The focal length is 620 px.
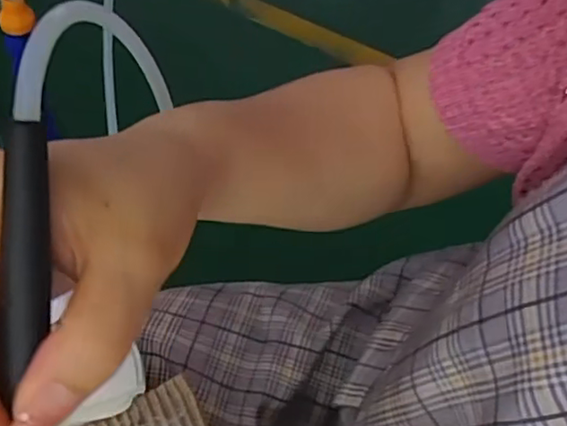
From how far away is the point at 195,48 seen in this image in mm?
1783

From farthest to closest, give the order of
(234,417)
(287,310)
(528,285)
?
(287,310)
(234,417)
(528,285)

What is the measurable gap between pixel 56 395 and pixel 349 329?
1.284ft

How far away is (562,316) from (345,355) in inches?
11.52

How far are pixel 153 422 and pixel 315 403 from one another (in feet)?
0.510

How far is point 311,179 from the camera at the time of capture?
32.8 cm

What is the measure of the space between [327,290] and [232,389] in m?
0.125

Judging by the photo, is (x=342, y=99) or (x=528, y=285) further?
(x=342, y=99)

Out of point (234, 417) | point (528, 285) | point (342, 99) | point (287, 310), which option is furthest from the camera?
point (287, 310)

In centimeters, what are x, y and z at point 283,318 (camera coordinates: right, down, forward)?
(-0.2, 8.7, 52.1)

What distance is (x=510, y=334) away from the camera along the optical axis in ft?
0.896

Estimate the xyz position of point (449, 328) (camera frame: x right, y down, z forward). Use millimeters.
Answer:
(78, 55, 309)

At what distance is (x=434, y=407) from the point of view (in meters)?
0.325

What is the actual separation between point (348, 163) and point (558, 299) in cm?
13.2

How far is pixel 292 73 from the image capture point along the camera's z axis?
6.005 ft

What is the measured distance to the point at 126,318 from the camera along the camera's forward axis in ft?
0.555

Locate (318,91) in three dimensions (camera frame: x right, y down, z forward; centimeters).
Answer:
(1.9, -6.9, 35.1)

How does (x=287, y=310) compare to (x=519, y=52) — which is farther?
(x=287, y=310)

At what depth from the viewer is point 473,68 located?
315 millimetres

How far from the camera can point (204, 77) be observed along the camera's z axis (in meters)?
1.845

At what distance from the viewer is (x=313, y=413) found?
523 millimetres

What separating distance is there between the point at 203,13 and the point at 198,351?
1407 millimetres

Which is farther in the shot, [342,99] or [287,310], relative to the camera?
[287,310]
